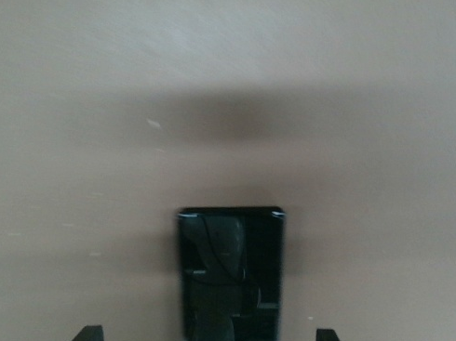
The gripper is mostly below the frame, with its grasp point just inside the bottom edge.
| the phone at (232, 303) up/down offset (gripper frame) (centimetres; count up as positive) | -2.0 |
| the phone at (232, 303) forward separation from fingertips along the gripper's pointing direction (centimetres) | 9.0 |
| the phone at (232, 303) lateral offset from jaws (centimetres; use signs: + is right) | 0.8 |
